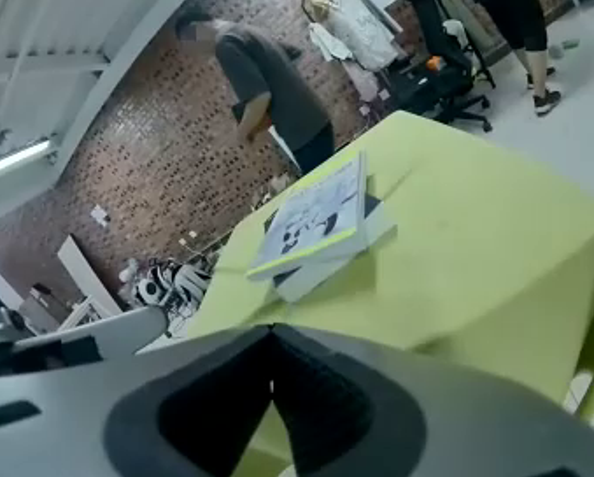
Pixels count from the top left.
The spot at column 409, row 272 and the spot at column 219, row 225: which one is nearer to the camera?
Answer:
The spot at column 409, row 272
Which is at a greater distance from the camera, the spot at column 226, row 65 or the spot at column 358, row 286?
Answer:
The spot at column 226, row 65
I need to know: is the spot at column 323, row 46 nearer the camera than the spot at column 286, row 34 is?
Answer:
Yes
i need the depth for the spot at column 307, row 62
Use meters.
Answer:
2.21 metres
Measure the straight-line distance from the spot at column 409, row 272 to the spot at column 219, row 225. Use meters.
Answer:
3.22 metres
